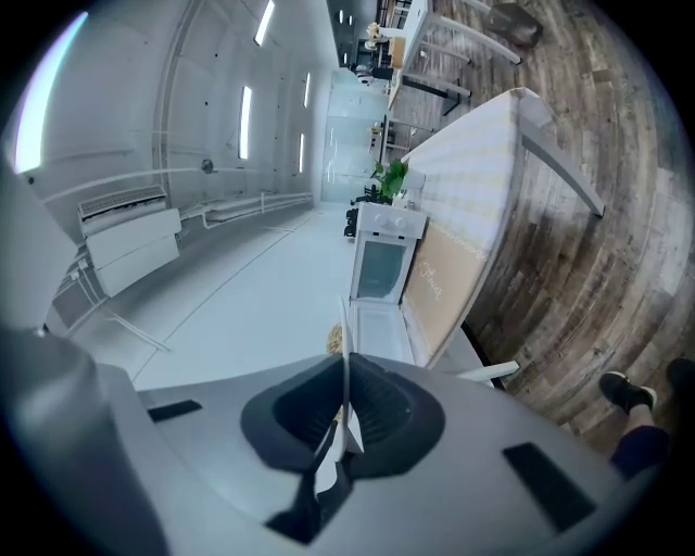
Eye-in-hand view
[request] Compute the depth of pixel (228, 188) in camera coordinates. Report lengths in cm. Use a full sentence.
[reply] In this image, the depth of pixel (228, 188) is roughly 258.0 cm.
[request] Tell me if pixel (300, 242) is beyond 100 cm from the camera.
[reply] yes
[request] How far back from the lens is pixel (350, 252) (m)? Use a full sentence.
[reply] The z-distance from the camera to pixel (350, 252) is 2.181 m.
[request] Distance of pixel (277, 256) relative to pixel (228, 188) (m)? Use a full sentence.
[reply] Pixel (277, 256) lies at a distance from pixel (228, 188) of about 2.246 m.
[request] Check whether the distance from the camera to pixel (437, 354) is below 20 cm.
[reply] no
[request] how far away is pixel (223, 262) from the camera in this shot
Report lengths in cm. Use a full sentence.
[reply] Measured from the camera, pixel (223, 262) is 160.2 cm away.
